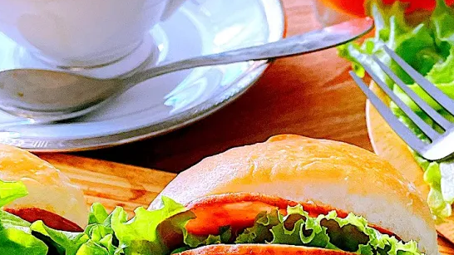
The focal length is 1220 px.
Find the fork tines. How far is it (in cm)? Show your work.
Position in the image: (414, 98)
Opposite edges: (357, 56), (446, 132)
Span in the image = sqrt((446 - 357)^2 + (132 - 56)^2) = 117 px
True span ≈ 3.7 cm
Depth = focal length * true span / span in the image = 1220 * 3.7 / 117 = 38.6 cm
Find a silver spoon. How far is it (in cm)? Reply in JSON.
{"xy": [94, 91], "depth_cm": 39.1}
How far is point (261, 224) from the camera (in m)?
0.307
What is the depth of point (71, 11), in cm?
37.5
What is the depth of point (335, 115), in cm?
41.1
